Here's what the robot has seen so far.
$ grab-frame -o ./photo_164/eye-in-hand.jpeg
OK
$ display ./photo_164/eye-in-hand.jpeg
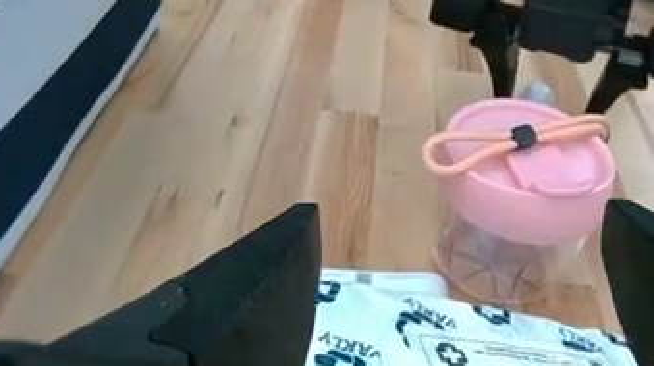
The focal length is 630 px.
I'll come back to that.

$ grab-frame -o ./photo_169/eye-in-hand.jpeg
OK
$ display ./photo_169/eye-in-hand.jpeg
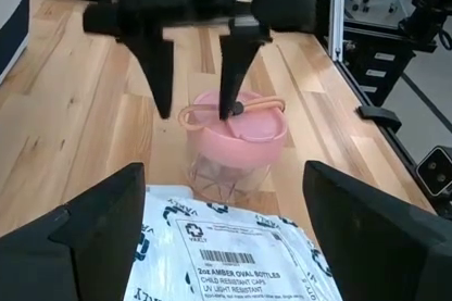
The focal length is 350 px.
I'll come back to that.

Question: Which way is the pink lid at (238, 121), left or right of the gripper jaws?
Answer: right

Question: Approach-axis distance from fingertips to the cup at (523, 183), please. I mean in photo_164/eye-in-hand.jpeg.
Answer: approx. 180 mm

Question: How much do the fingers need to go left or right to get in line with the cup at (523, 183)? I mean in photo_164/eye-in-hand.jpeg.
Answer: right: 44 mm

